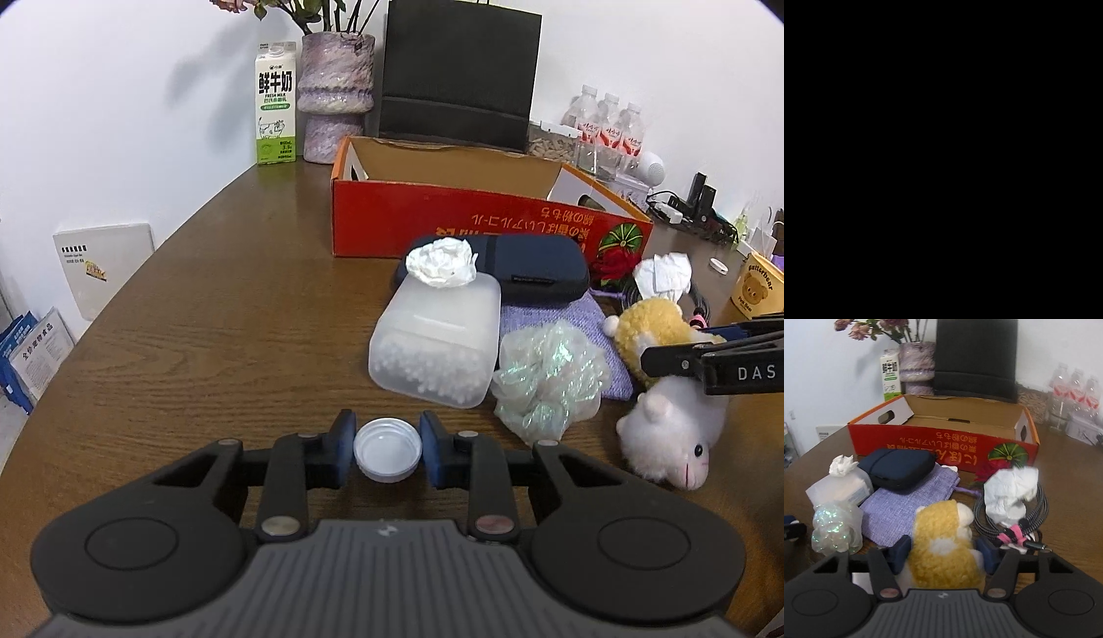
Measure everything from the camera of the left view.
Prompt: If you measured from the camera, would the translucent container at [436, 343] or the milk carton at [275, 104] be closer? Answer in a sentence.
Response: The nearer to the camera, of the translucent container at [436, 343] and the milk carton at [275, 104], is the translucent container.

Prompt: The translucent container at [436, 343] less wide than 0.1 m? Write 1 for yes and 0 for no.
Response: 1

